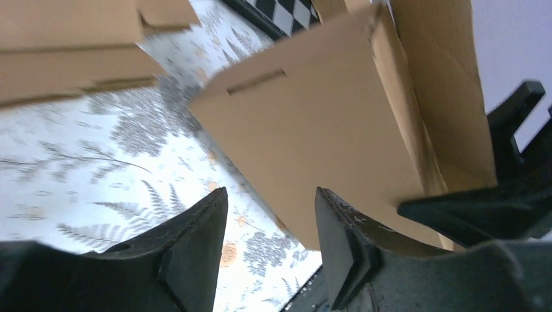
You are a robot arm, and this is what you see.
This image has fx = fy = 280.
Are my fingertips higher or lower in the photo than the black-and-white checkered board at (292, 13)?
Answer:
Lower
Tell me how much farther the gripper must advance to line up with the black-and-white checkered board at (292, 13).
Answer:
Approximately 35.5 centimeters
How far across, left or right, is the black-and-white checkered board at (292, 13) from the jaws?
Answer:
Right 2.4 centimeters
